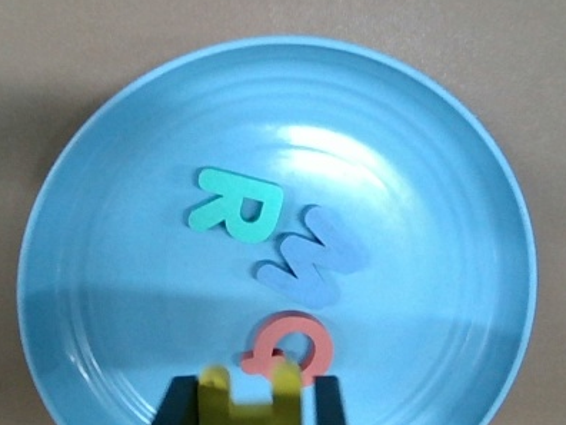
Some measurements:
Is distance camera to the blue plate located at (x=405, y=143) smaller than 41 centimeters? Yes
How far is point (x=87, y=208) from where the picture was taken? 20.9 centimeters
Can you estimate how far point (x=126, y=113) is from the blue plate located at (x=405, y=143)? 10.7 centimeters
